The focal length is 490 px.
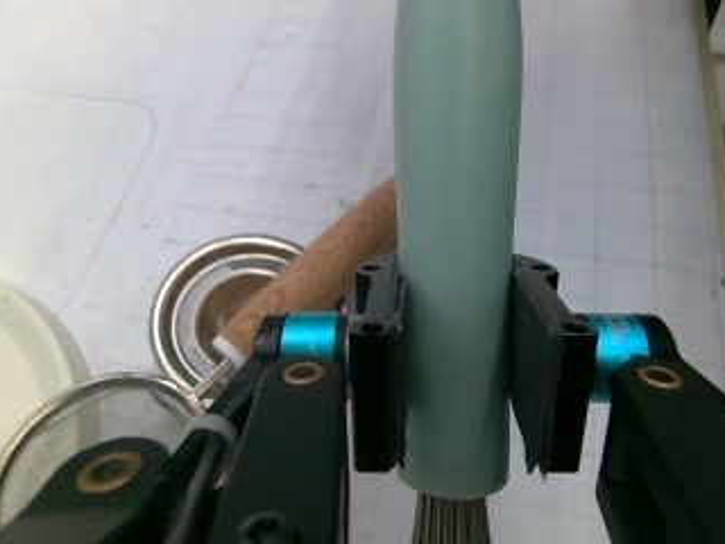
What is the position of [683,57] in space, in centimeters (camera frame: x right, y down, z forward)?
(17.0, -11.4, 24.4)

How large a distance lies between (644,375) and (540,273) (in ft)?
0.110

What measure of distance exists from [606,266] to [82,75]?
0.303 m

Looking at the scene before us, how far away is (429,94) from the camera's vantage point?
8.1 cm

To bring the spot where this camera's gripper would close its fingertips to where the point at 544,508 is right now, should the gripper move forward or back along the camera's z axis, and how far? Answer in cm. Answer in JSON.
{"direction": "forward", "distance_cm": 4.7}

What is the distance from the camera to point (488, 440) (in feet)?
0.317

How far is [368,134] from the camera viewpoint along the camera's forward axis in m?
0.246

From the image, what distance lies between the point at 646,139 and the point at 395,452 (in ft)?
0.698

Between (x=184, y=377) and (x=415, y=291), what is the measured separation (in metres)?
0.116

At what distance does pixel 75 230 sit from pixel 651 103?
0.287 meters

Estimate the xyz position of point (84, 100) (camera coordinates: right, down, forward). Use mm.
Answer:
(-155, -96, 286)

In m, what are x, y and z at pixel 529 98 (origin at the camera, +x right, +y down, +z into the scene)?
(0.085, -0.089, 0.244)

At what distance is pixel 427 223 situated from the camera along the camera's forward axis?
3.47 inches

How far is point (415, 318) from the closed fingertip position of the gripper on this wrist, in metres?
0.020

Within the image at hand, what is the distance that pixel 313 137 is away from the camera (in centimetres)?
25.0

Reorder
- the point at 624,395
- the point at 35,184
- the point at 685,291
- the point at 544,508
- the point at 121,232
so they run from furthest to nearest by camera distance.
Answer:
the point at 35,184
the point at 121,232
the point at 685,291
the point at 544,508
the point at 624,395

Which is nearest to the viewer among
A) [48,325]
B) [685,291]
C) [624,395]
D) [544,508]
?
[624,395]

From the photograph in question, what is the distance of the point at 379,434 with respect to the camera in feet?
0.262

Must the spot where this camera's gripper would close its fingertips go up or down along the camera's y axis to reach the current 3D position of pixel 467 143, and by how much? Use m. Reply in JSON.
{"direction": "up", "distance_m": 0.028}

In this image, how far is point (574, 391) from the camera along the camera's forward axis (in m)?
0.074

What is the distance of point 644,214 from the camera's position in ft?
0.669

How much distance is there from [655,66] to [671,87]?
0.016 metres

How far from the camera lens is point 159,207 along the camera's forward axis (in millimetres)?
242

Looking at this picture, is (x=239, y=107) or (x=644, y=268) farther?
(x=239, y=107)

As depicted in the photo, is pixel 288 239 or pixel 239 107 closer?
pixel 288 239

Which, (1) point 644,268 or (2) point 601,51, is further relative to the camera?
(2) point 601,51

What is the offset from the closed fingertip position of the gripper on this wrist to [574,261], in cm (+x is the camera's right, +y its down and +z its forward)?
(6.8, -1.0, 8.6)
